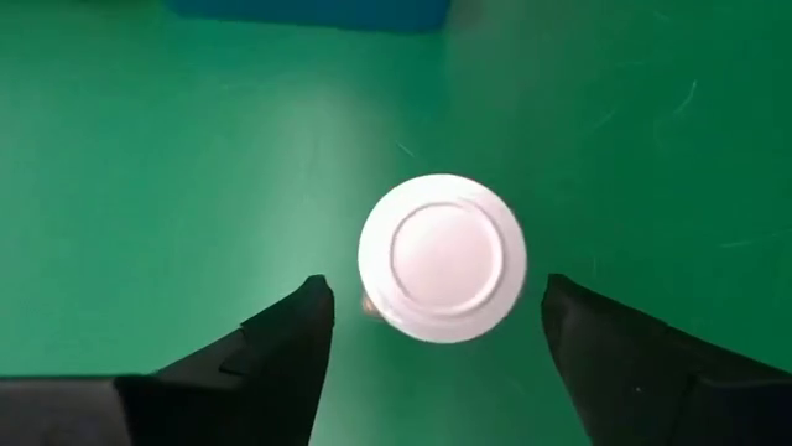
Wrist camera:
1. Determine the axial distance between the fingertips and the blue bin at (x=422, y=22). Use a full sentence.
In the pointing direction, the distance still to close between the jaws and the blue bin at (x=422, y=22) is 0.169 metres.
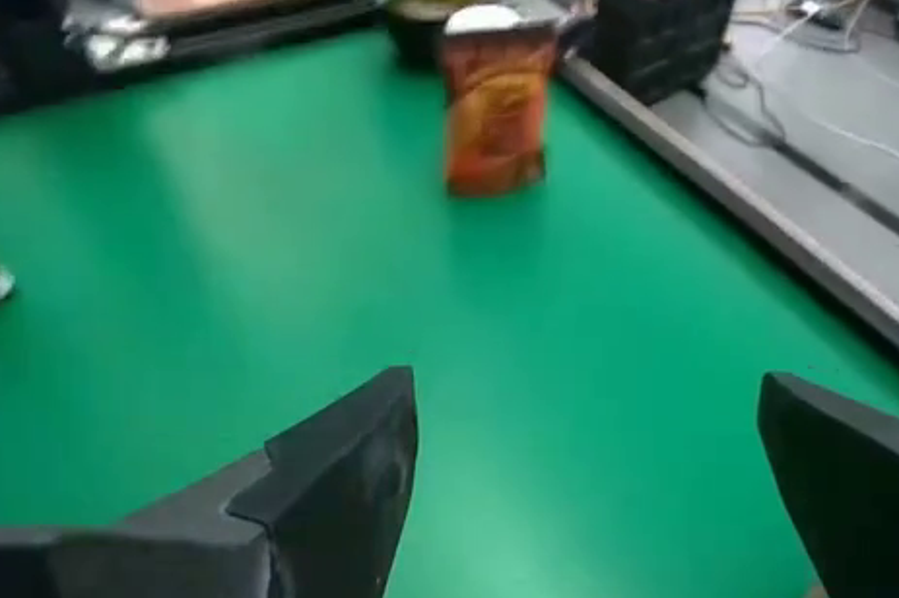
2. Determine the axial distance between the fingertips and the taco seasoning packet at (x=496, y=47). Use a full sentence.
In the pointing direction, the distance still to close between the jaws and the taco seasoning packet at (x=496, y=47) is 0.322 metres.
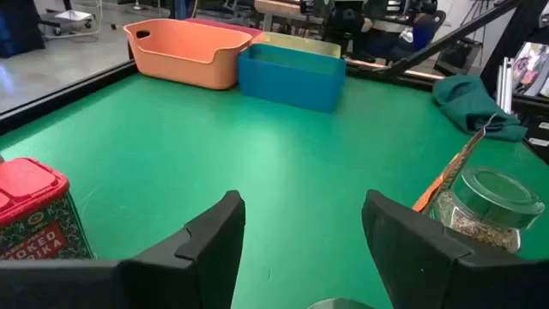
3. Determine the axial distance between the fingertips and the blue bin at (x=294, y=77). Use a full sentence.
In the pointing direction, the distance still to close between the jaws and the blue bin at (x=294, y=77) is 0.401 metres.
